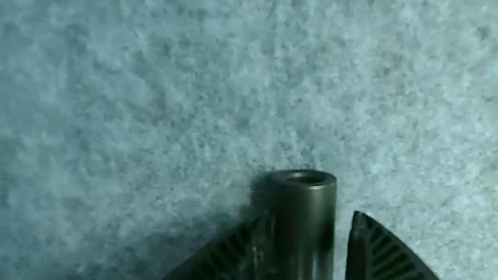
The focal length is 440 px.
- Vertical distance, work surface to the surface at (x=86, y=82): 0 centimetres
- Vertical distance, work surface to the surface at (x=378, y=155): 0 centimetres
